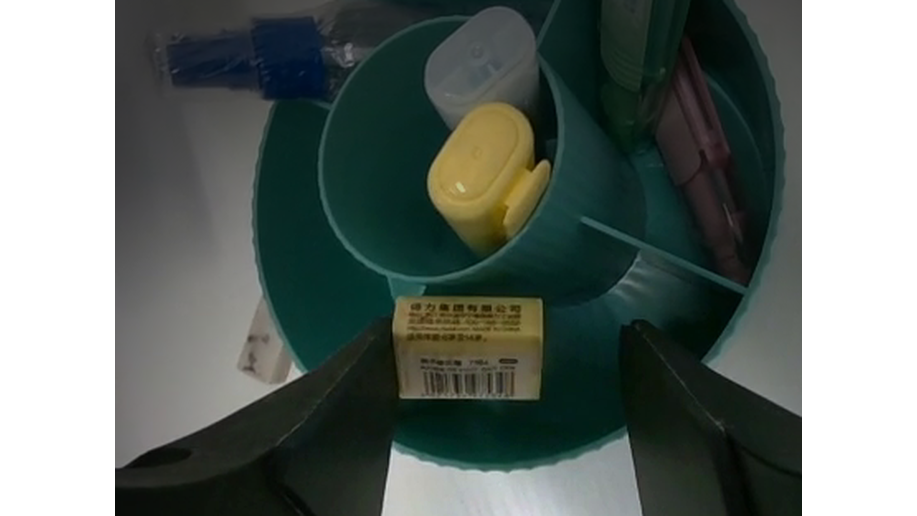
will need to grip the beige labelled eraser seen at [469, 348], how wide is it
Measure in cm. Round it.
3 centimetres.
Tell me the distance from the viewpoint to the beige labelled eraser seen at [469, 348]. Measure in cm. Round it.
14 centimetres.
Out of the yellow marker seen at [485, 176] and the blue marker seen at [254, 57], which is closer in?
The yellow marker.
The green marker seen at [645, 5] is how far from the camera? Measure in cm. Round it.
16 centimetres.
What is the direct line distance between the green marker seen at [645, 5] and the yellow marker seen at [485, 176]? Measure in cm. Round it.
7 centimetres.
